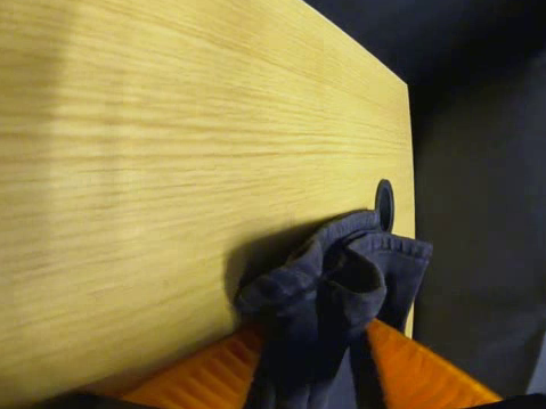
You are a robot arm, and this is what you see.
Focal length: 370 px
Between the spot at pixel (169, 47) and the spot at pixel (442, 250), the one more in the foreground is the spot at pixel (169, 47).
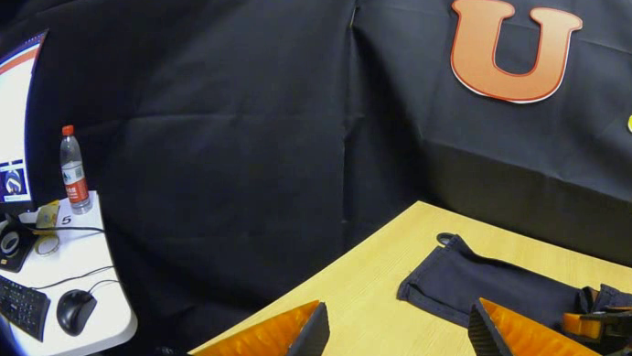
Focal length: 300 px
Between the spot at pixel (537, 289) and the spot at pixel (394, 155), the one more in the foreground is the spot at pixel (537, 289).
